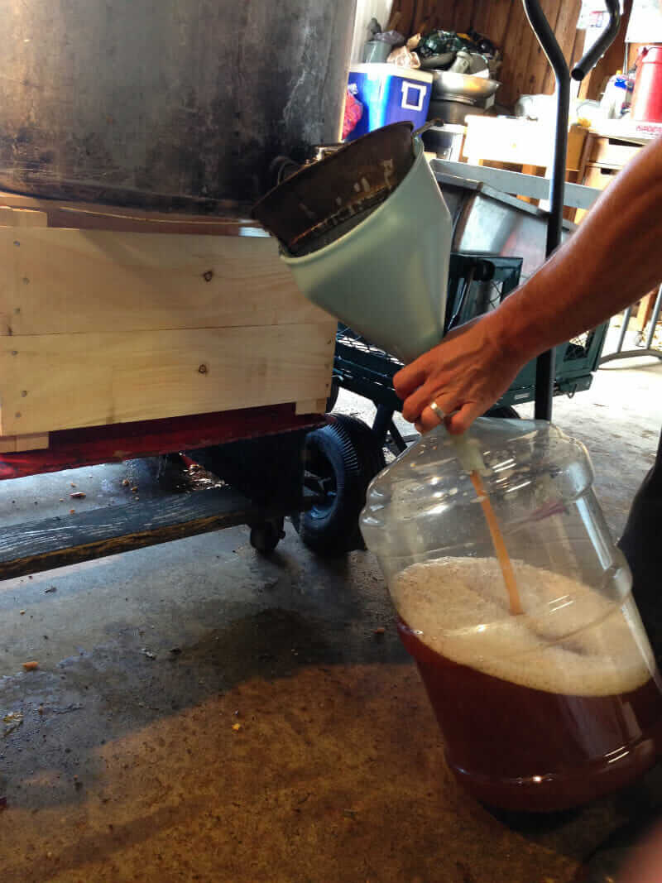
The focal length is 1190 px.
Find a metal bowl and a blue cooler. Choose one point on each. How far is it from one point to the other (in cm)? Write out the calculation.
Metal bowl: at (462, 86), depth ≈ 482.3 cm
Blue cooler: at (388, 95), depth ≈ 452.3 cm
Gap across the image ≈ 33.6 cm
Depth gap = 482.3 - 452.3 = 30.0 cm
Total distance = sqrt(gap across the image^2 + depth gap^2) = sqrt(33.6^2 + 30.0^2) = 45.0 cm
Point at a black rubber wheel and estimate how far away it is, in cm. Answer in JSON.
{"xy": [338, 484], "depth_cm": 232.7}
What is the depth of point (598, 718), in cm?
161.7
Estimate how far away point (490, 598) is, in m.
1.641
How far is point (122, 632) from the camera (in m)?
2.073
